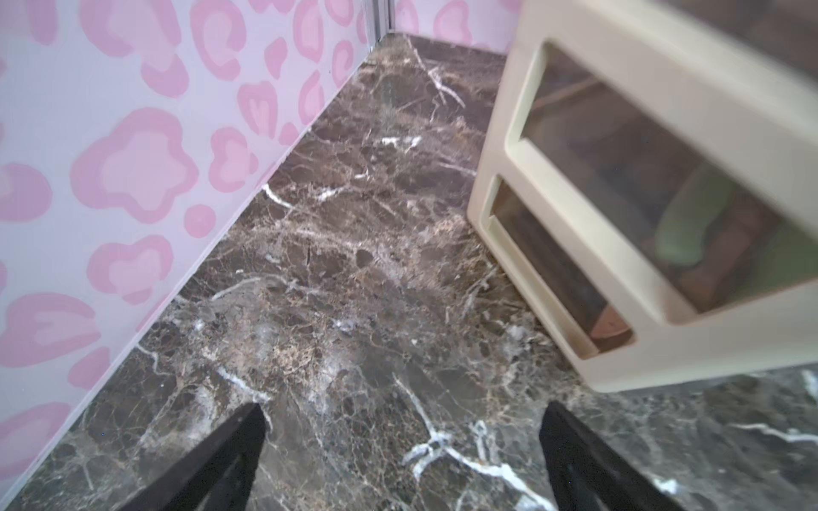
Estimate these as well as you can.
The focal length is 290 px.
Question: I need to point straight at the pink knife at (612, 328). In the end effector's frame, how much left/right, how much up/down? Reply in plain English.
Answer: Shift 122 mm to the right and 21 mm down.

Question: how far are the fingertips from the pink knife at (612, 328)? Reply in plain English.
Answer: Something like 141 mm.

